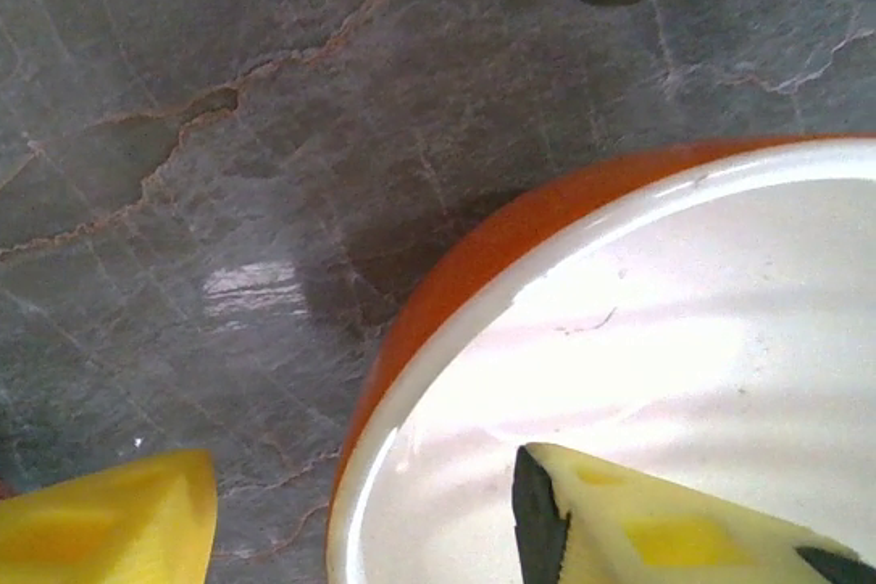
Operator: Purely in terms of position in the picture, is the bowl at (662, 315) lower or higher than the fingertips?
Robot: higher
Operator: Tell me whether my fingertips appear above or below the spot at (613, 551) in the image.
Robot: above
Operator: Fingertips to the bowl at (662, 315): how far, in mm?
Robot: 79 millimeters
